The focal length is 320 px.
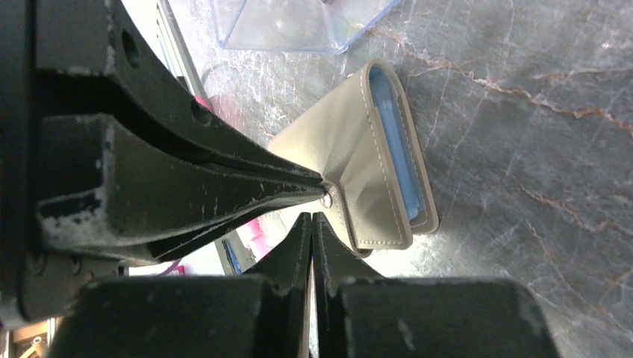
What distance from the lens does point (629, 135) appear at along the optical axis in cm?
7.9

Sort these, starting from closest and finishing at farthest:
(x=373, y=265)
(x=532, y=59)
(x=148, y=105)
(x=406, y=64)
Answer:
(x=148, y=105)
(x=532, y=59)
(x=406, y=64)
(x=373, y=265)

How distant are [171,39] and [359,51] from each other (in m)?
0.47

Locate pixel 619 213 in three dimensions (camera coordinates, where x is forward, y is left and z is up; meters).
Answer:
(0.082, -0.078, -0.009)

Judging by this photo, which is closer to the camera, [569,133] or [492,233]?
[569,133]

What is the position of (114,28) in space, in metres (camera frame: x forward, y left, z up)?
(0.060, 0.038, 0.029)

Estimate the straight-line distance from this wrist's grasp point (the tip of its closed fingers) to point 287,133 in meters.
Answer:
0.06

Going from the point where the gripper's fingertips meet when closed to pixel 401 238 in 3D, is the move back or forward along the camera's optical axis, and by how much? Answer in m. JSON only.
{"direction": "back", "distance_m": 0.022}

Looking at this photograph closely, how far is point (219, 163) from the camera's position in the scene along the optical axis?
104 millimetres

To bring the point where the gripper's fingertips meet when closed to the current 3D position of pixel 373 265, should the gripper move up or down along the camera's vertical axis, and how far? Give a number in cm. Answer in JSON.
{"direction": "down", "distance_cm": 2.8}

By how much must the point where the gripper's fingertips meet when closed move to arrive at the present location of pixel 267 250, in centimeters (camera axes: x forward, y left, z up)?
(14.2, 4.2, -4.7)

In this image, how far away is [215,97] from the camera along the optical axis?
364 millimetres

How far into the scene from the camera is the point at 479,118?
110 millimetres

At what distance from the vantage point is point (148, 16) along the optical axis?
1.992 feet

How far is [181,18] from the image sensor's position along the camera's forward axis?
1.470 feet

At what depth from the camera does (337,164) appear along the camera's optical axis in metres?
0.15

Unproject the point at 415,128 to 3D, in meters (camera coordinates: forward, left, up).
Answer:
(0.133, -0.042, 0.021)

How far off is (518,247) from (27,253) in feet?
0.41

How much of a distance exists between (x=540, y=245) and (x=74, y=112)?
0.417 ft

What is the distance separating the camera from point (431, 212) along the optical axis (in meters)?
0.13

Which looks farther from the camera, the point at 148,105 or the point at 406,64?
the point at 406,64

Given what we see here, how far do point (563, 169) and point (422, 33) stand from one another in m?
0.07

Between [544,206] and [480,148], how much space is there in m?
0.03

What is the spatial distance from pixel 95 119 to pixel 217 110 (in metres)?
0.33

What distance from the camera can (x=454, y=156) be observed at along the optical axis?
0.12 metres

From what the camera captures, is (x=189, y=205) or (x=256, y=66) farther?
(x=256, y=66)

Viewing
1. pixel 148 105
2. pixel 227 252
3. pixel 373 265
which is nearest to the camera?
pixel 148 105
